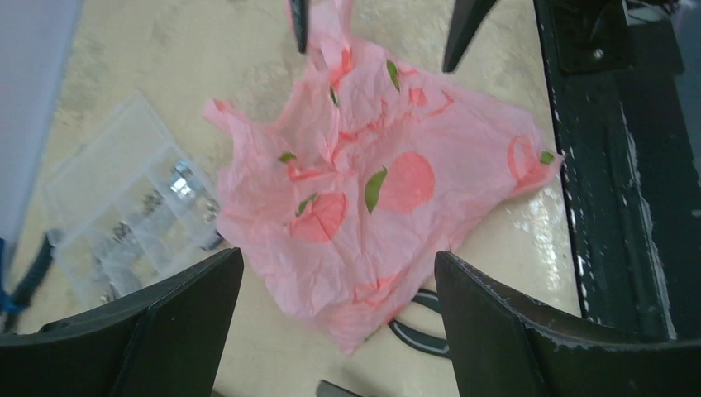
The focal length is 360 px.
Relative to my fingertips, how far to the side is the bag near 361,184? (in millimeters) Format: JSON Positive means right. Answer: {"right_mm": 14}
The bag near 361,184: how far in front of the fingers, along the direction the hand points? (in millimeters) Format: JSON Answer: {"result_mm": 160}
